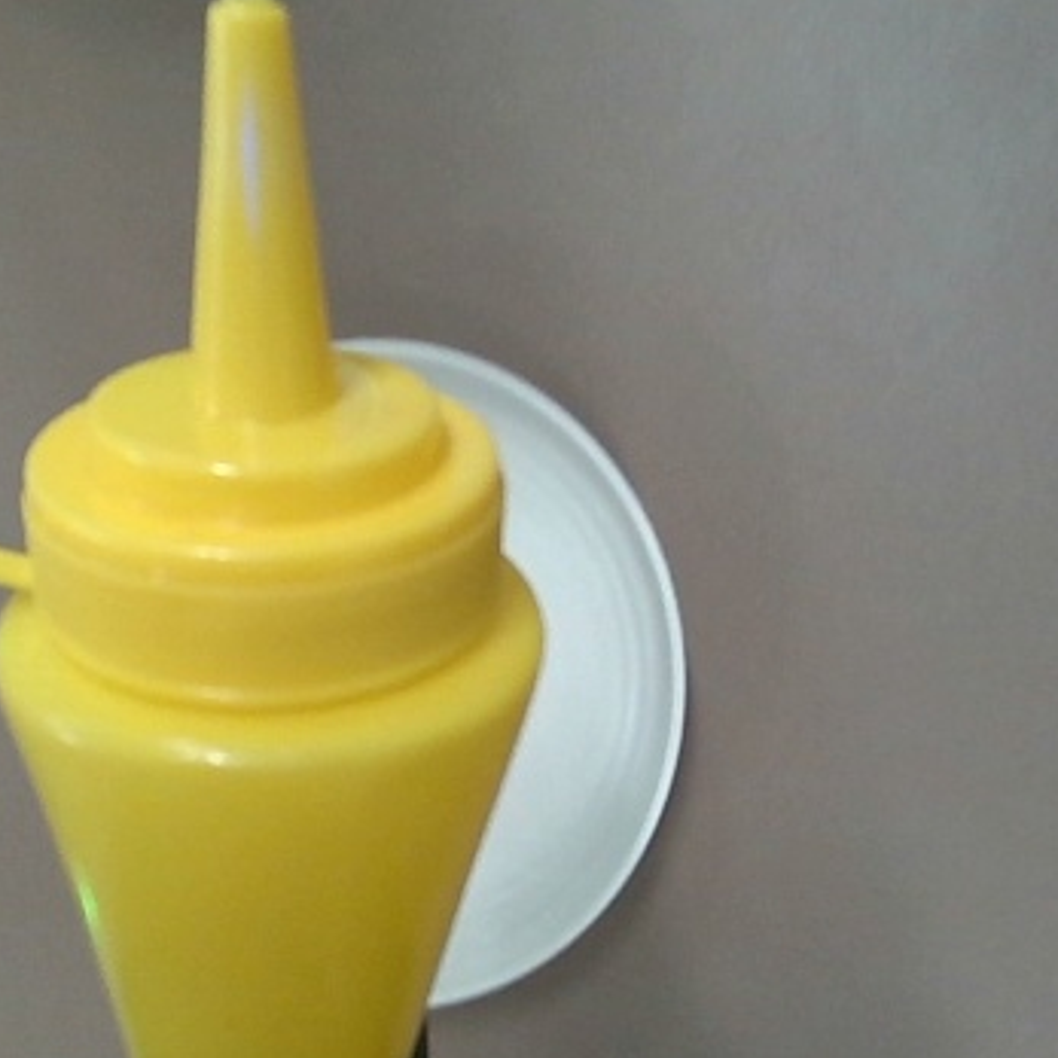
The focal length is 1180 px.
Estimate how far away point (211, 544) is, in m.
0.077
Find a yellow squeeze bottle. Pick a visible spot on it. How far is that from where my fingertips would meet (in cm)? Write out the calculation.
Where the fingertips would meet: pixel (320, 1041), depth ≈ 16.4 cm
Yellow squeeze bottle: pixel (263, 660), depth ≈ 7.8 cm
Ahead = object depth - fingertip depth = 7.8 - 16.4 = -8.6 cm
Right of the fingertips ≈ 0.2 cm
Down from the fingertips ≈ -5.7 cm
Distance = √(ahead² + right² + down²) = √((-8.6)² + 0.2² + (-5.7)²) = 10.3 cm
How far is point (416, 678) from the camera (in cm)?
8.2
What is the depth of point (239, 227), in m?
0.079
